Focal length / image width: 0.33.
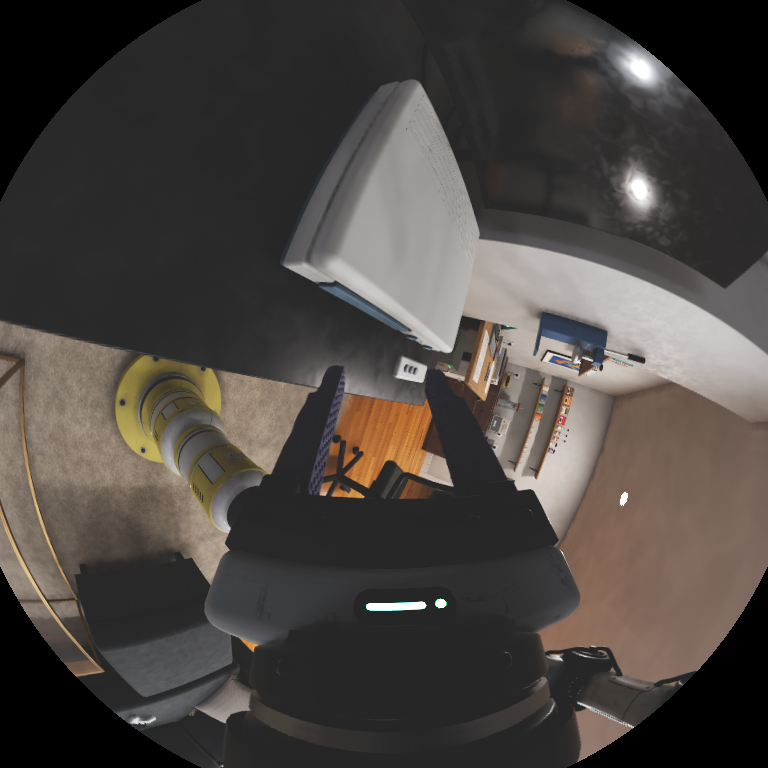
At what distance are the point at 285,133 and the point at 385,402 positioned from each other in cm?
206.3

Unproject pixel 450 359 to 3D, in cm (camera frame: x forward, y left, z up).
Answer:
(200.9, -53.5, 19.7)

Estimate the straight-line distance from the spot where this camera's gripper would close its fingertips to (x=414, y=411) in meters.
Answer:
2.72

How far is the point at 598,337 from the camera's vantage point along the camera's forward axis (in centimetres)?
70.3

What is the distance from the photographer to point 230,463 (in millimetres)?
404

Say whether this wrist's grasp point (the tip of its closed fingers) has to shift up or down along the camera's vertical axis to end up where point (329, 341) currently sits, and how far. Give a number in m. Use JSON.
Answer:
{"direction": "up", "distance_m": 0.039}

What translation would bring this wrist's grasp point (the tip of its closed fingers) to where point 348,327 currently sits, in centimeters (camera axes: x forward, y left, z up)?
(9.9, 3.9, 5.7)

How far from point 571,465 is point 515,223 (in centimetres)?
377.1

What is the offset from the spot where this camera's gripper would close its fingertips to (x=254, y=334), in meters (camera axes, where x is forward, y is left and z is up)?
(0.004, 0.098, 0.034)

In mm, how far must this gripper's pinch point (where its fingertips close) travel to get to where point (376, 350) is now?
166

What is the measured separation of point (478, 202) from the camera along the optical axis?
552 millimetres

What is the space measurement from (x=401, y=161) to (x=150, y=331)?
21.7 cm

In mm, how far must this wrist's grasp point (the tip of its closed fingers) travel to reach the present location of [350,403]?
1552

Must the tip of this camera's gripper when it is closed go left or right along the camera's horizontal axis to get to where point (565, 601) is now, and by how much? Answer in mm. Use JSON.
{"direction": "right", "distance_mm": 37}

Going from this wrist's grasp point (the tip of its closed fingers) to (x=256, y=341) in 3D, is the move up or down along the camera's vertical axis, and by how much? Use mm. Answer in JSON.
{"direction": "up", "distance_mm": 29}

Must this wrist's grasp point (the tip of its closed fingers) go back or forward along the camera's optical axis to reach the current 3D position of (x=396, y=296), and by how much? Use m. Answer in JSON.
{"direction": "forward", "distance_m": 0.040}

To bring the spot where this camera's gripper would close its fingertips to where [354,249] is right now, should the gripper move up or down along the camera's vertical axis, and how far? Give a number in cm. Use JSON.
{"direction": "up", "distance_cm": 8.2}

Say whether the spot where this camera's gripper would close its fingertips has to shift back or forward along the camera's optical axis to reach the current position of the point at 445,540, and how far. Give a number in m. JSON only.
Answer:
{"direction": "back", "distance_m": 0.119}

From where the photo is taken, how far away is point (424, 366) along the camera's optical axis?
1.543 ft

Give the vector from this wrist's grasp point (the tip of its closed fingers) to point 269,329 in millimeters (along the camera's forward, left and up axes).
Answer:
(15, 90, 39)
